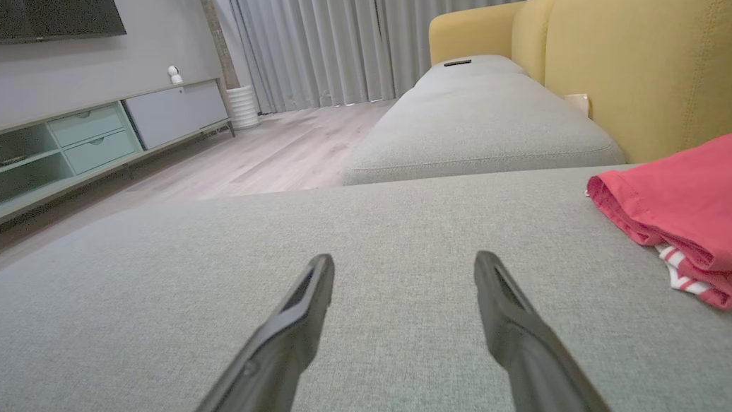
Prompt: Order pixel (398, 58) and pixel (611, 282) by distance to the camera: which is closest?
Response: Pixel (611, 282) is nearer the lens.

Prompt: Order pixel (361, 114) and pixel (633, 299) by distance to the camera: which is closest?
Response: Pixel (633, 299) is nearer the lens.

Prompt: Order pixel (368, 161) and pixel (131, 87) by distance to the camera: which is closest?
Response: Pixel (368, 161) is nearer the lens.

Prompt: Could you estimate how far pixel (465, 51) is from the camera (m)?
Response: Pixel (465, 51) sits about 2.68 metres away.

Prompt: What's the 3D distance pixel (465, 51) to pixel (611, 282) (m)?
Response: Somewhere around 2.81 metres.

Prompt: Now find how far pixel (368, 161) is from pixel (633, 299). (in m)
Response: Roughly 0.56 metres in a straight line.

